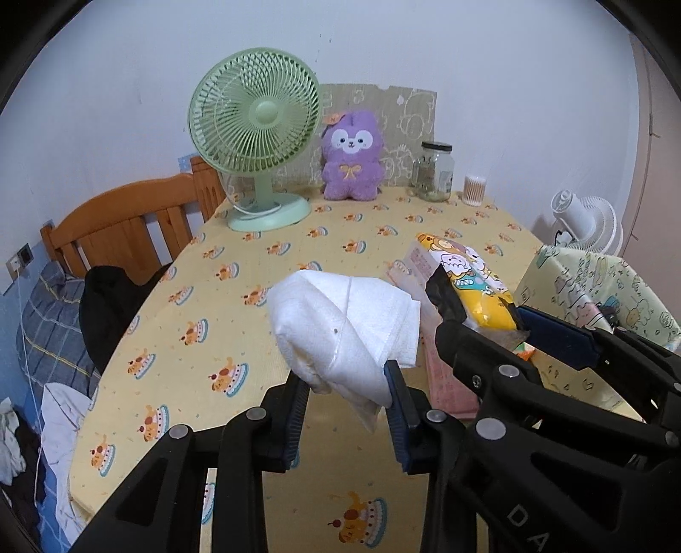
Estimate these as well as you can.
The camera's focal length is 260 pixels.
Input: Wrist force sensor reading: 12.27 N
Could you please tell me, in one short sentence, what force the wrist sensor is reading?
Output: The wrist force sensor is reading 12.27 N.
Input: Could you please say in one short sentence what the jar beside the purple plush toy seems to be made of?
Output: The jar's body seems to be made of clear glass.
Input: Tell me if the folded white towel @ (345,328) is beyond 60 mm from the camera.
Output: Yes
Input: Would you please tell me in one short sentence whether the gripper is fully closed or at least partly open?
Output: The gripper is partly open, with a gap between its fingers.
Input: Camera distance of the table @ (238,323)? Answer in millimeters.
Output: Roughly 274 mm from the viewpoint.
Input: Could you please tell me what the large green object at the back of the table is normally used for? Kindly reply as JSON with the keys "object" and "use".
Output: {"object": "electric fan", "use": "blowing air to cool people or a room"}
